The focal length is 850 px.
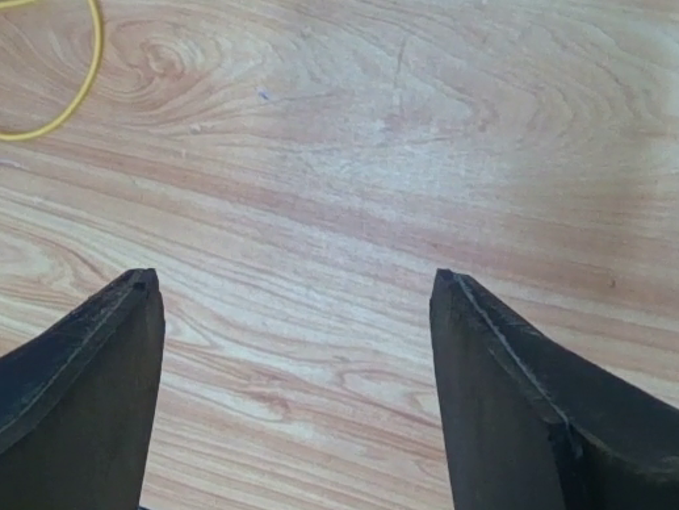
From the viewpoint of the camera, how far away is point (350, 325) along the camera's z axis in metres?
0.276

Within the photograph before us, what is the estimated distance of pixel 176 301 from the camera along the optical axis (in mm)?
298

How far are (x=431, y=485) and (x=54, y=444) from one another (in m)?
0.206

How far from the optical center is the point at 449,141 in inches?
9.91

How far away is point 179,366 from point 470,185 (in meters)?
0.124

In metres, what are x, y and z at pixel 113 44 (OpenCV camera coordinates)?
(-0.078, -0.073, 0.285)

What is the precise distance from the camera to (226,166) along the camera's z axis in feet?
0.917

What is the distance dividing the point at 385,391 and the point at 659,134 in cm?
11.4

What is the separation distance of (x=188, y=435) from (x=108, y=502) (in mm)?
201

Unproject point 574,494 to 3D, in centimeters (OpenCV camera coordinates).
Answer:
(1.9, 2.0, 7.3)

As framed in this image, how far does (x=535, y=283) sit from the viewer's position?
252 mm

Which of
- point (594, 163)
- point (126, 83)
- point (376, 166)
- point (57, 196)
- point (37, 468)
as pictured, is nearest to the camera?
point (37, 468)

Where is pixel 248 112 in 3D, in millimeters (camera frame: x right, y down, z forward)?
(-30, -47, 273)

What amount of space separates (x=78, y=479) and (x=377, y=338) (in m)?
0.181

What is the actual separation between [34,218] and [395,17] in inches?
6.19

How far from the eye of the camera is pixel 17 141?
0.308 metres

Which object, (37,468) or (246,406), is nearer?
(37,468)

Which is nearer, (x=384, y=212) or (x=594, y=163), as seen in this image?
(x=594, y=163)

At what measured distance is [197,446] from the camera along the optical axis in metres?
0.308

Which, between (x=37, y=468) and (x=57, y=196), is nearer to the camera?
(x=37, y=468)

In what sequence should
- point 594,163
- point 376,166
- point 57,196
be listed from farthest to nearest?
point 57,196, point 376,166, point 594,163

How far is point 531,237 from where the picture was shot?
0.818 ft

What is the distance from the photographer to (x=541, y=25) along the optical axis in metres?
0.235
